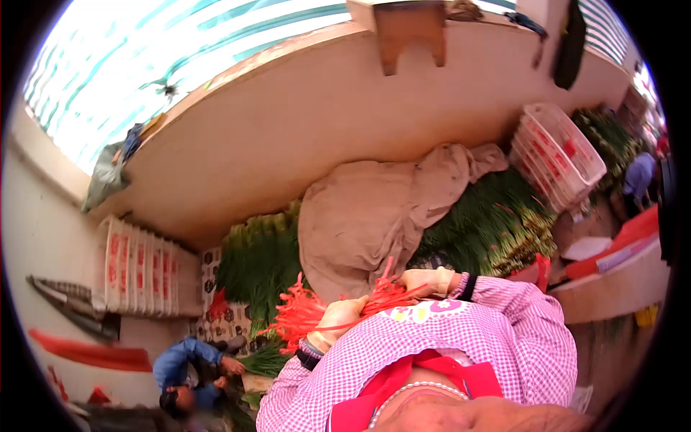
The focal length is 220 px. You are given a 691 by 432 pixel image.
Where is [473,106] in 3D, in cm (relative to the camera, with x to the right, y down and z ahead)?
(92.2, -71.7, 118.6)

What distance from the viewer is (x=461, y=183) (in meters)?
1.27

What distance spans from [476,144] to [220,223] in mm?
2136

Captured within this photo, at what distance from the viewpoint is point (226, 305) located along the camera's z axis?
1650 millimetres

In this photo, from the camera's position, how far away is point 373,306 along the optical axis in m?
0.42

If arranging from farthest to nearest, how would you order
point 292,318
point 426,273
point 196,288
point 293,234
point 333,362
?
point 196,288 → point 293,234 → point 292,318 → point 426,273 → point 333,362

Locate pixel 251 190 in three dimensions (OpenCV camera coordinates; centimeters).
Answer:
(-60.4, -14.2, 145.8)

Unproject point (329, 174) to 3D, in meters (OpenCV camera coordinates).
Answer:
(-0.054, -0.227, 1.377)

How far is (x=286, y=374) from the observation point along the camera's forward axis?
35.6cm

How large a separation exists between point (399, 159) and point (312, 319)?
3.833ft

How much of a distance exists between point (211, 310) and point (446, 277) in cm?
206.1

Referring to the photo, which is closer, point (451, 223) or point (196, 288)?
point (451, 223)

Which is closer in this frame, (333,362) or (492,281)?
(333,362)

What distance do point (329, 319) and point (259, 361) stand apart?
0.98 metres

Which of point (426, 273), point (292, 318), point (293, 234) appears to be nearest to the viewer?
point (426, 273)

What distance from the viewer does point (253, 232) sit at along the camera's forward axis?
1.56 meters

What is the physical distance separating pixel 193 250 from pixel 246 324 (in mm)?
869

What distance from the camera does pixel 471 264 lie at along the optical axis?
1145 mm

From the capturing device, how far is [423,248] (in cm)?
133.1

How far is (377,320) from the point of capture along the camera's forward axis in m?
0.30

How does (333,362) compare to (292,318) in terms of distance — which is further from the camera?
(292,318)

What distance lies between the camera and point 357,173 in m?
1.32

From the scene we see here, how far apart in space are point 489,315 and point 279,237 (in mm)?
1386
